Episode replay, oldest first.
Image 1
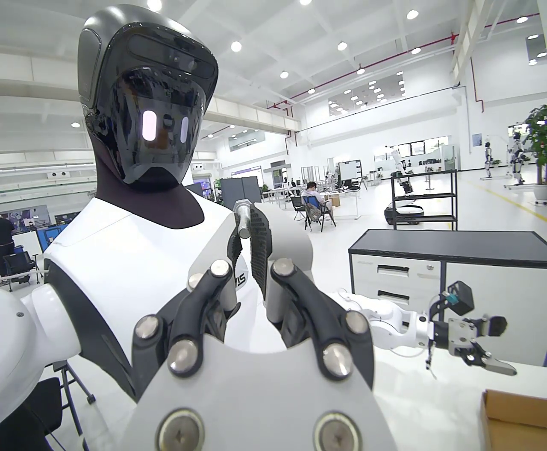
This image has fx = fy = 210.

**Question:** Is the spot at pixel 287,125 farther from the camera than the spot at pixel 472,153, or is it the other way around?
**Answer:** The spot at pixel 287,125

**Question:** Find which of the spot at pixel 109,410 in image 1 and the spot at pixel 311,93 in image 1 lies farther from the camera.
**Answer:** The spot at pixel 311,93 in image 1

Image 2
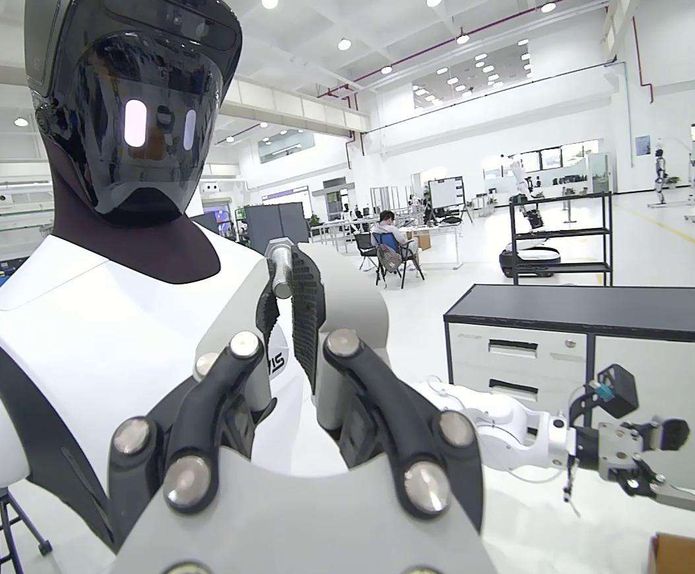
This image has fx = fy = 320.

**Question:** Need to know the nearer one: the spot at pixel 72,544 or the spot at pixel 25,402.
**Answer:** The spot at pixel 25,402

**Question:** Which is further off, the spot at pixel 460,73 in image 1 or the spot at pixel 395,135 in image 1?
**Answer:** The spot at pixel 395,135 in image 1

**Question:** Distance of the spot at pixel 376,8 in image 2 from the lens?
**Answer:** Roughly 4.19 m

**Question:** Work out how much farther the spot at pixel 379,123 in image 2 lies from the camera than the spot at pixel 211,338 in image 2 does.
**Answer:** Roughly 6.69 m

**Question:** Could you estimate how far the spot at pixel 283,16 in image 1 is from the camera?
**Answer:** Roughly 3.38 m

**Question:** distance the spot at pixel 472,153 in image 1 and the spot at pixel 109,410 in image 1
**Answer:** Roughly 7.17 m

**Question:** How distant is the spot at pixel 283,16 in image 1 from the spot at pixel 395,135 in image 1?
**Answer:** Roughly 4.16 m

